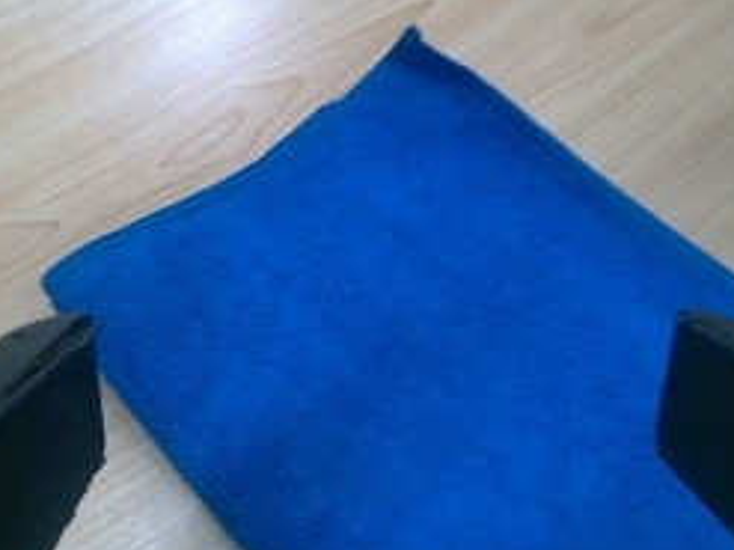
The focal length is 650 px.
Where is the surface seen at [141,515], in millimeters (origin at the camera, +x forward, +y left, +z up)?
(147, 54, -58)

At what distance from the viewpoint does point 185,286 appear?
176 mm

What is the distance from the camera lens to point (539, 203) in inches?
8.36

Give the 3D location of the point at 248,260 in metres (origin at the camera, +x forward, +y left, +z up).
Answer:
(0.185, 0.035, 0.004)

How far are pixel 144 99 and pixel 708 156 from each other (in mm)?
197

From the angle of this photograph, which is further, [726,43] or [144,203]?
[726,43]

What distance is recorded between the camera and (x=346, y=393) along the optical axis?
168 mm

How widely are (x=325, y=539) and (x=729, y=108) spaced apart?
21.4 centimetres

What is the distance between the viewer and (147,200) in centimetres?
19.6

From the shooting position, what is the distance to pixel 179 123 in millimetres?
215

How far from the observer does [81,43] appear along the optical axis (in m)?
0.230

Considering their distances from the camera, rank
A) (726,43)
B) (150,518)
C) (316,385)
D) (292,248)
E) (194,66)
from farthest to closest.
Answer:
(726,43)
(194,66)
(292,248)
(316,385)
(150,518)

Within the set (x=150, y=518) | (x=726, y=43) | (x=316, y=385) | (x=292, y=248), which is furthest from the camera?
(x=726, y=43)

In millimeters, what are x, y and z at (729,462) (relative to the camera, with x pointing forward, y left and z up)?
(86, -46, -24)

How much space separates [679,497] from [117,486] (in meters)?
0.139

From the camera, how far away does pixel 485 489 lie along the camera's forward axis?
0.160 metres

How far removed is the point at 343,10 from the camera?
25.6cm

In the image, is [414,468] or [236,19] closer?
[414,468]

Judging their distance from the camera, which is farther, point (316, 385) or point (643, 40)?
point (643, 40)

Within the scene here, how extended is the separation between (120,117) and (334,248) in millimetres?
89

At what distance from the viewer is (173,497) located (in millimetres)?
150

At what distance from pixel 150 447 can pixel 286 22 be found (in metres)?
0.170

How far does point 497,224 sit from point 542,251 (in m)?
0.016
